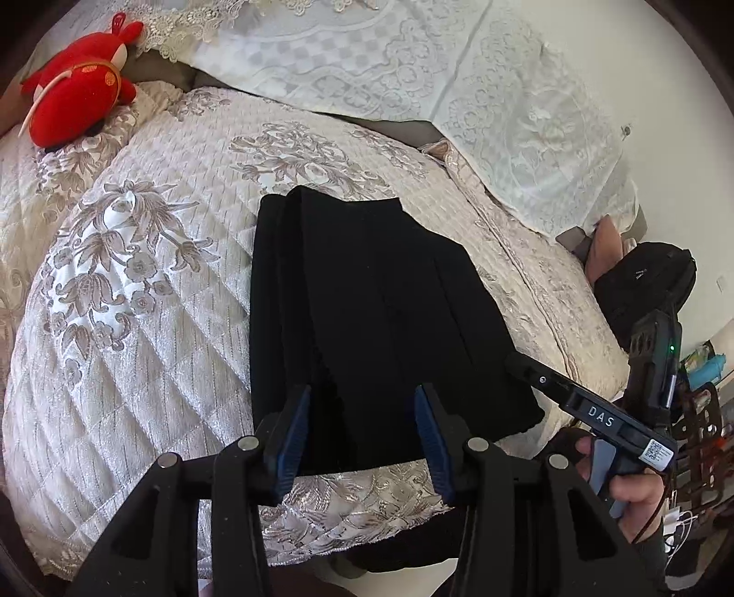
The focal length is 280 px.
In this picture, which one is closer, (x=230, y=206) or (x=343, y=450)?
(x=343, y=450)

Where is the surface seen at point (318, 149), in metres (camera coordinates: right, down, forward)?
(-0.056, -0.214, 0.316)

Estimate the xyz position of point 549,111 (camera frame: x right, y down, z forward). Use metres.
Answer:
(0.515, -0.561, 0.487)

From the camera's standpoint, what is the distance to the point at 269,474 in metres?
0.066

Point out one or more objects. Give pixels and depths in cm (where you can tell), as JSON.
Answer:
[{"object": "quilted floral bedspread", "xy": [138, 322], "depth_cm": 11.8}, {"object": "black pants", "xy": [367, 312], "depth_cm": 16.7}, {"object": "red plush toy", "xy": [77, 83]}, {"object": "lace-edged pillows", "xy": [367, 59]}, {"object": "black bag", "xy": [651, 280]}]

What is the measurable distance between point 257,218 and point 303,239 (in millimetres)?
66

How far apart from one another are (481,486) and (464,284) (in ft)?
0.696

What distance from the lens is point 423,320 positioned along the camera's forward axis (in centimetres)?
19.7

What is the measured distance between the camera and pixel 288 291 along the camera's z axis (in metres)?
0.153

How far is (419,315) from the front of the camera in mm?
198

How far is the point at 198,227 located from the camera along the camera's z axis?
0.171 meters

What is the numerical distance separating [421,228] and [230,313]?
198 millimetres

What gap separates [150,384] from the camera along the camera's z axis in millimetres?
107

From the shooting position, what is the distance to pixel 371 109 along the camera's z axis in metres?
0.429

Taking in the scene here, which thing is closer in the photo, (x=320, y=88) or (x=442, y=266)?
(x=442, y=266)

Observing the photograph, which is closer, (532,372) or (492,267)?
(532,372)

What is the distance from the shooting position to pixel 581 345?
1.456 ft

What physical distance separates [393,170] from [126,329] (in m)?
0.392
